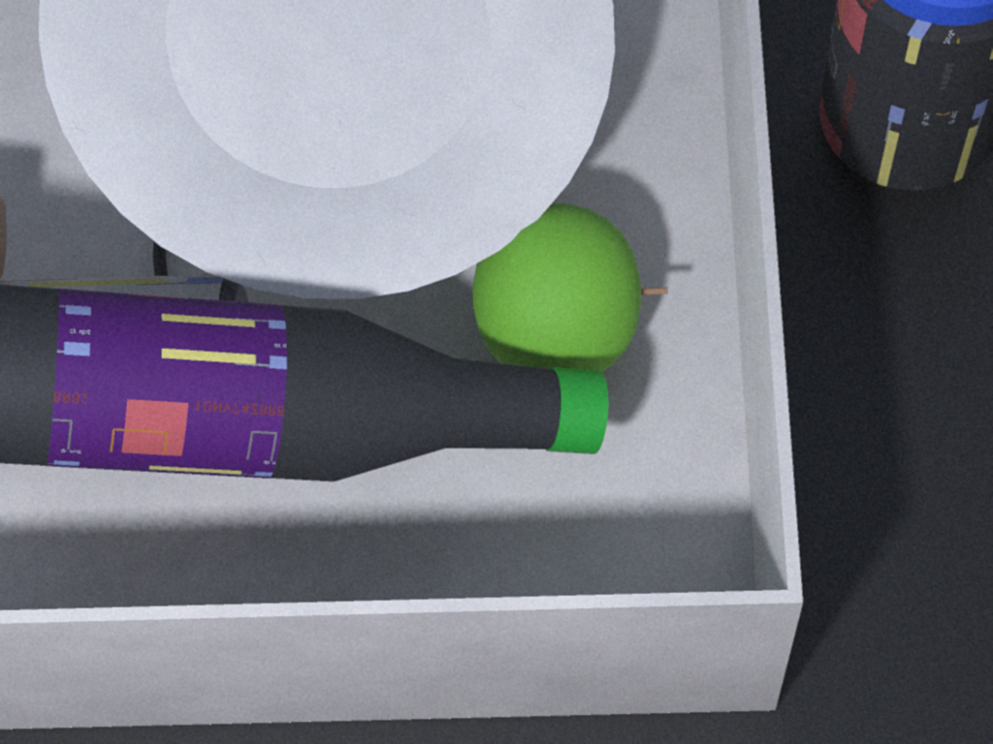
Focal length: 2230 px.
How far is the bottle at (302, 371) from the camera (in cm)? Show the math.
Actual size ≈ 5.8 cm
Edges: (296, 478), (306, 307)
Apparent size = √((306 - 296)² + (478 - 307)²) = 171 px
Depth = focal length × actual size / apparent size = 2230 × 5.8 / 171 = 75.6 cm
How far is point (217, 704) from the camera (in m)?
0.785
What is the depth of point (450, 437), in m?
0.771
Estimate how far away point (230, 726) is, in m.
0.808
